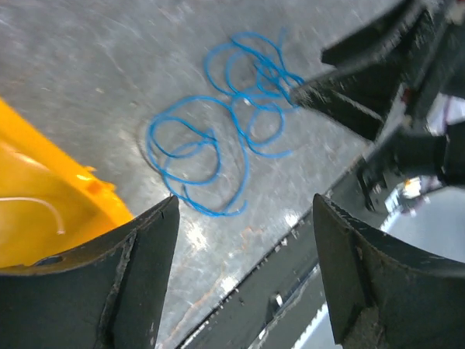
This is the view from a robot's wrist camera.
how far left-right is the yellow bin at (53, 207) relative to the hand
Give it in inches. Left by 5.2 in.
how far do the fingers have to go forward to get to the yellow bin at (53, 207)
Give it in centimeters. 3.1 cm.
